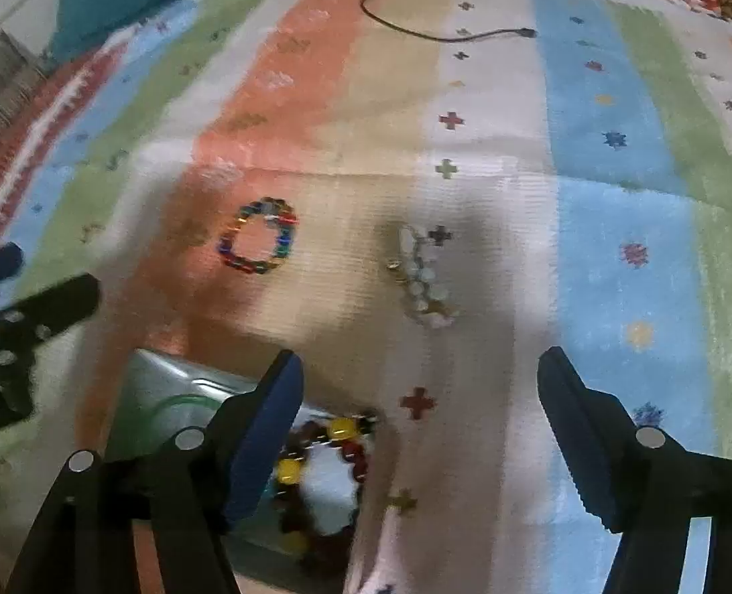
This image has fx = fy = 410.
From where the picture was taken, point 661,16 is about 0.37m away.
The direct distance between point 337,544 and point 277,401 works out to 0.14m.
Relative to the camera, point 730,227 sits at a depth of 0.23m.
Point 663,266 appears at a camera distance of 0.23m.
Point 277,401 has a depth from the camera of 0.10m.
The z-distance from the camera to point 337,544 is 0.20m.
The z-distance from the camera to point 574,159 is 0.28m.
Relative to the camera, point 344,193 sits at a depth of 0.30m.
